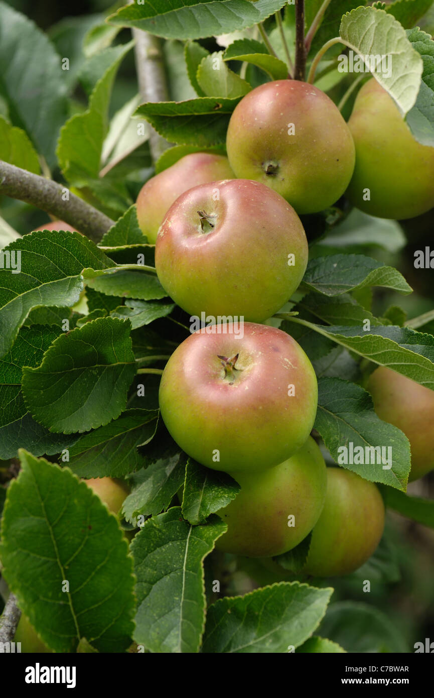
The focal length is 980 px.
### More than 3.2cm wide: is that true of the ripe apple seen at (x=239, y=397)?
yep

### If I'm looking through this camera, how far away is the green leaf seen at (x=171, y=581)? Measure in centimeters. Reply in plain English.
41.9cm, roughly.

